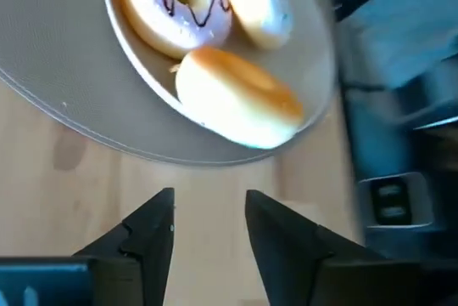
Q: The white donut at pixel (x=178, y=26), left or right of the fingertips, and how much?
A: Left by 1.9 cm
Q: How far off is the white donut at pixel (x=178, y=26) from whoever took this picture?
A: 18.3 cm
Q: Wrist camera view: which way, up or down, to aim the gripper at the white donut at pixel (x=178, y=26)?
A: Up
